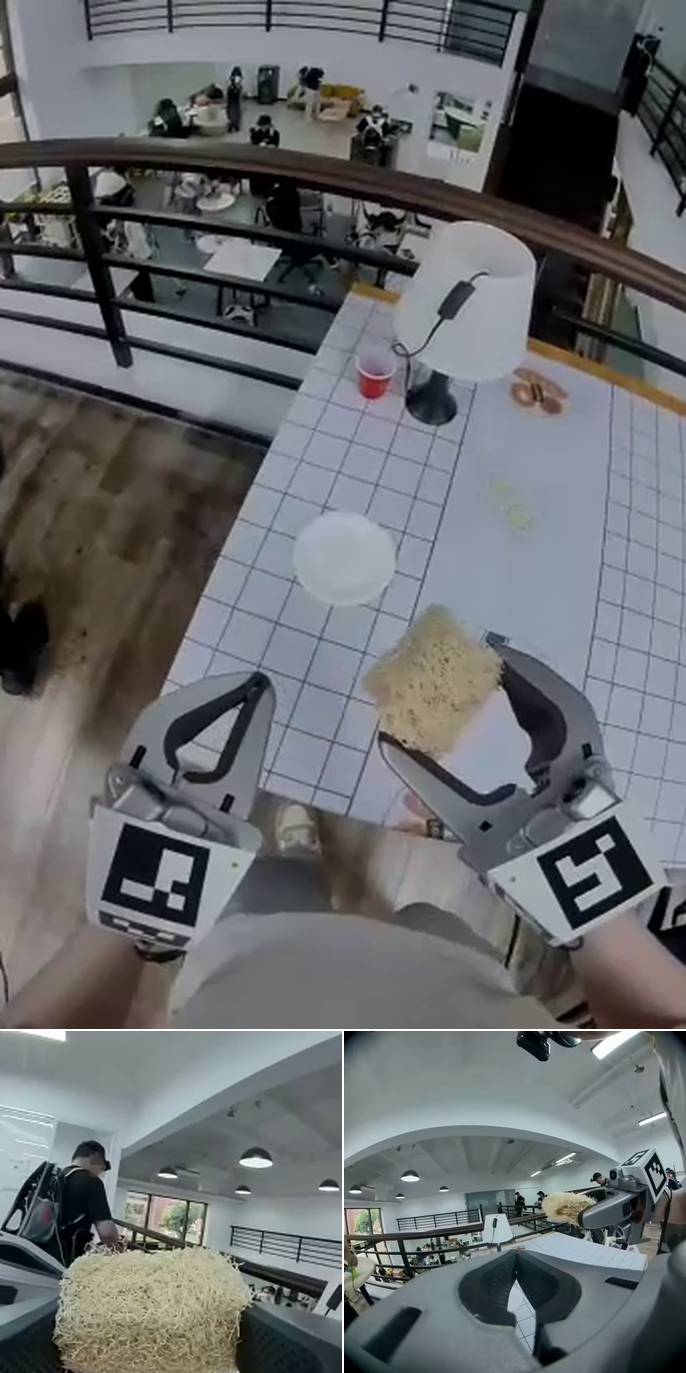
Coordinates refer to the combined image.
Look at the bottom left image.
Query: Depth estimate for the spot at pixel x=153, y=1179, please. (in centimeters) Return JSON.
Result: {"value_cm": 643.3}
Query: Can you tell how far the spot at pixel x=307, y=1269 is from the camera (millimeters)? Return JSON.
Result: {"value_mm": 5932}
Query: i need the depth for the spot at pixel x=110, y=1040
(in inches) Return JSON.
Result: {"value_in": 101.4}
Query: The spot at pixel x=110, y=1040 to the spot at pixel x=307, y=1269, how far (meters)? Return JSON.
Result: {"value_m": 7.418}
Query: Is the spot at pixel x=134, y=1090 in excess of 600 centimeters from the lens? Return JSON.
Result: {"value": false}
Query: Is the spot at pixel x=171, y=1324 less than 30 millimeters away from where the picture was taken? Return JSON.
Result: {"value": false}
